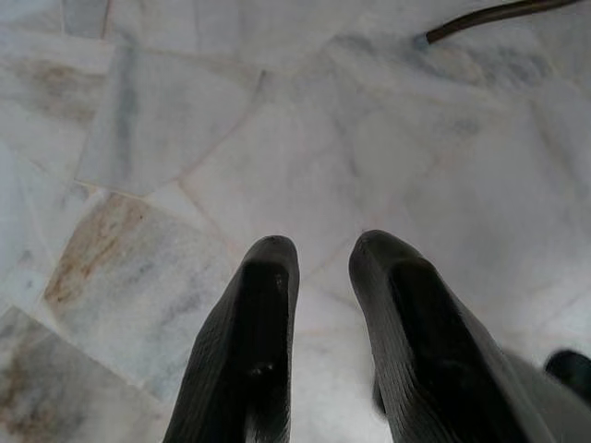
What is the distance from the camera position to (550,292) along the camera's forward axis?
624 millimetres

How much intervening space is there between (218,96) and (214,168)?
16.0 cm

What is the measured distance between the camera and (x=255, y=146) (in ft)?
2.444

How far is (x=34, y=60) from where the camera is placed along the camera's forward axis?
88.2 centimetres

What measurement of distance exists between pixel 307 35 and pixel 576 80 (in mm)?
503

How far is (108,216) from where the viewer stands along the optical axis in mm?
788

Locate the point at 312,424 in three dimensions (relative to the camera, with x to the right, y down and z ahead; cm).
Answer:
(2.5, 35.5, 65.6)

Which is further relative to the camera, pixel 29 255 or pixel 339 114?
pixel 29 255

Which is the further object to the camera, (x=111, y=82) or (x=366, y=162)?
(x=111, y=82)

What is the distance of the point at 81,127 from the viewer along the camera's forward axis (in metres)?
0.845

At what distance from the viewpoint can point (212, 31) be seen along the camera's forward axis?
824mm

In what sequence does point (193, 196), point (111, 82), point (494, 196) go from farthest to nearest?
point (111, 82) → point (193, 196) → point (494, 196)

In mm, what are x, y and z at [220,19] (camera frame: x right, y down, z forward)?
(-173, -446, 826)

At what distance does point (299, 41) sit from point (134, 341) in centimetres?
69.0

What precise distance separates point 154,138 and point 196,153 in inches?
4.29

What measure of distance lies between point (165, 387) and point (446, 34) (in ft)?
2.716

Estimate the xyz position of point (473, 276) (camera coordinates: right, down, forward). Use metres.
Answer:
(0.301, 0.095, 0.645)

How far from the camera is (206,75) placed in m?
0.807

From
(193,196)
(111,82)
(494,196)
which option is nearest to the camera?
(494,196)

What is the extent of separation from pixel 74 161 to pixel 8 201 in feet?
0.590

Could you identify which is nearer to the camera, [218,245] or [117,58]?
[218,245]

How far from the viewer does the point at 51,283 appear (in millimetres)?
790

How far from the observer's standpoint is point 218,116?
0.778 meters
